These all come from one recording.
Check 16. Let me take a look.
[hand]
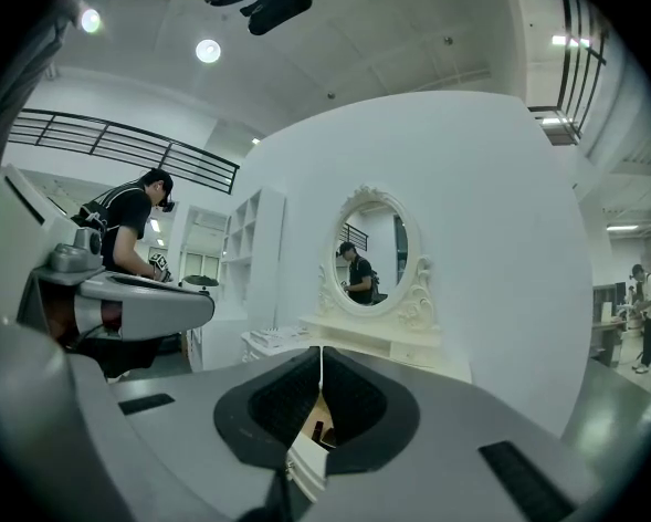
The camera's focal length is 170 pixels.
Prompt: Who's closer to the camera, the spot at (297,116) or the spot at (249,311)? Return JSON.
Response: {"answer": "spot at (249,311)"}

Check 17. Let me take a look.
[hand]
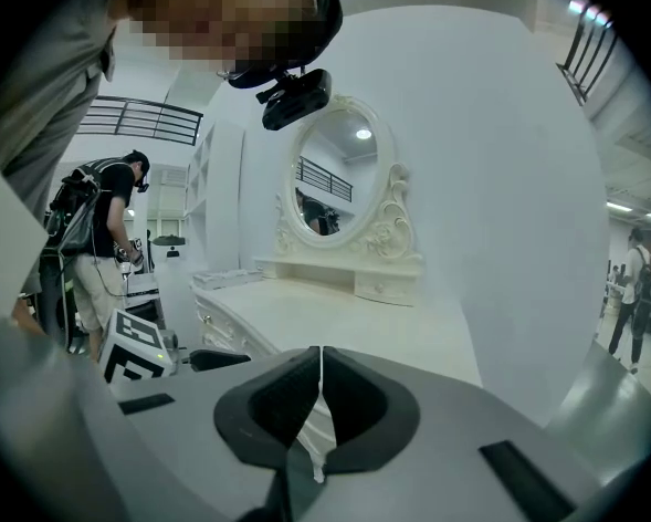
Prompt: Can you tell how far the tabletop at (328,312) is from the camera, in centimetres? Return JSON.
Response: {"answer_cm": 38.1}

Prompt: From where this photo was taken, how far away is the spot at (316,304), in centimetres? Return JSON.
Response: {"answer_cm": 43.2}

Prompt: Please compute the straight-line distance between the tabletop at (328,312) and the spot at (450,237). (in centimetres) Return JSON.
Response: {"answer_cm": 41.7}

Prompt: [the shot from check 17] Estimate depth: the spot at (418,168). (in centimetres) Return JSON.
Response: {"answer_cm": 47.0}

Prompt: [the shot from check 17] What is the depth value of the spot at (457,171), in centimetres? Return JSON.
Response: {"answer_cm": 40.2}

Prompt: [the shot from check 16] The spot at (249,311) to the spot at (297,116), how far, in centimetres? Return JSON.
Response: {"answer_cm": 559.7}

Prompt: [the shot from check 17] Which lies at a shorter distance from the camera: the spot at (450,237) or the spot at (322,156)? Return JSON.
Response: {"answer": "spot at (450,237)"}

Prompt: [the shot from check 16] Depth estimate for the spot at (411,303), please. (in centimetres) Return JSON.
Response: {"answer_cm": 66.1}

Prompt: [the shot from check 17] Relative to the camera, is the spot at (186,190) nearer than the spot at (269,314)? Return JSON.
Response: {"answer": false}

